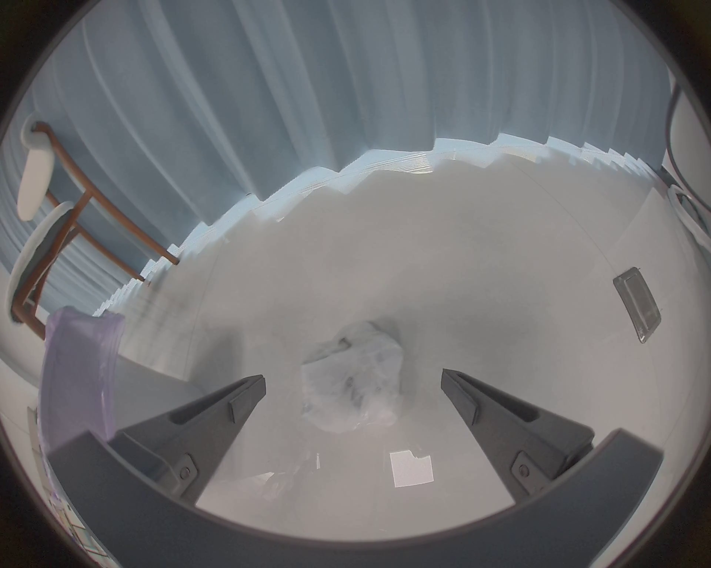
Is the surface at (x=443, y=308) or the surface at (x=344, y=377) the nearer one? Reply in plain English.
=> Of the surface at (x=443, y=308) and the surface at (x=344, y=377), the one in front from the camera's view is the surface at (x=344, y=377).
Is the surface at (x=468, y=445) or the surface at (x=229, y=348) the nearer one? Reply in plain English.
=> Of the surface at (x=468, y=445) and the surface at (x=229, y=348), the one in front from the camera's view is the surface at (x=468, y=445).
Is the surface at (x=347, y=407) or the surface at (x=283, y=123) the nearer one? Reply in plain English.
=> Of the surface at (x=347, y=407) and the surface at (x=283, y=123), the one in front from the camera's view is the surface at (x=347, y=407).
From the surface at (x=328, y=442), how far is the surface at (x=347, y=407)? (Unit: mm) Reply in plain English.
=> The direct distance between the surface at (x=328, y=442) and the surface at (x=347, y=407) works out to 81 mm.
depth of the surface at (x=328, y=442)
(Unit: mm) Reply in plain English.
=> The camera sees the surface at (x=328, y=442) at a depth of 173 mm.
